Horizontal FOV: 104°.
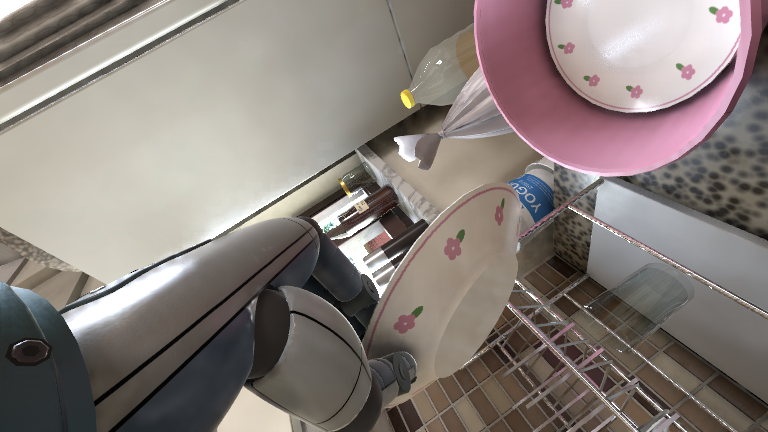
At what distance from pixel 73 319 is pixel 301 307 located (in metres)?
0.043

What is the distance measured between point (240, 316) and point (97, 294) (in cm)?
2.7

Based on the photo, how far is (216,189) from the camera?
0.933 metres

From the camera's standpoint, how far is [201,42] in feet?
2.427

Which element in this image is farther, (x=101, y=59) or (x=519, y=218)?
(x=101, y=59)

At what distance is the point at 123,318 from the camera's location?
5.3 cm

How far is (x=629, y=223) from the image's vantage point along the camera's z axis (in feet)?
1.312

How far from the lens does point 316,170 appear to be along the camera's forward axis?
104.0 centimetres

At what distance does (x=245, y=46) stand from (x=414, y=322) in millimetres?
878

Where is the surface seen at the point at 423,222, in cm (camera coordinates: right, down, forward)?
(10.7, 1.8, 82.3)

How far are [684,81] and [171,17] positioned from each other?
3.034 feet

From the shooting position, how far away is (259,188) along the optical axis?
3.242ft

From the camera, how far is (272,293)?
0.082m

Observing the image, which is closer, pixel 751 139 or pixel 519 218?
pixel 519 218

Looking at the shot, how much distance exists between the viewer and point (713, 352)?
0.401m

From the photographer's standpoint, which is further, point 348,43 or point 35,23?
point 35,23

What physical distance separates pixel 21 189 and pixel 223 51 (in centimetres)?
59.3

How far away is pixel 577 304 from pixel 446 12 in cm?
90.8

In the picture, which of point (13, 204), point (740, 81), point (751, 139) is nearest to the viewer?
point (740, 81)

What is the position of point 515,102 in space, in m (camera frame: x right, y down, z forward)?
(0.160, -0.138, 0.370)

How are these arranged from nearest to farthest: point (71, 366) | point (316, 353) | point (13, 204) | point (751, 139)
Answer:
1. point (71, 366)
2. point (316, 353)
3. point (751, 139)
4. point (13, 204)

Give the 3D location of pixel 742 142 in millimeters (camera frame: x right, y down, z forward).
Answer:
(306, -63, 259)

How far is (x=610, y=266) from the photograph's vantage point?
0.483 metres
